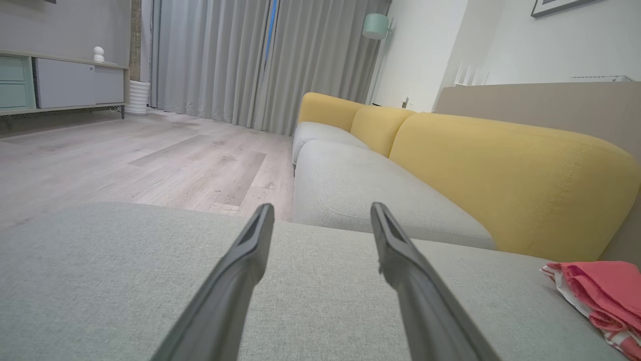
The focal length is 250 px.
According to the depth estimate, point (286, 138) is 334.1 centimetres from the camera.
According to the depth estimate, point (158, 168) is 145.3 centimetres from the camera.
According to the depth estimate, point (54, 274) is 22.4 centimetres from the camera.
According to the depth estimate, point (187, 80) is 325.0 centimetres from the camera.
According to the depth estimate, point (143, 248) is 28.5 centimetres from the camera.
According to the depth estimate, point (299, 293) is 26.5 centimetres from the camera.
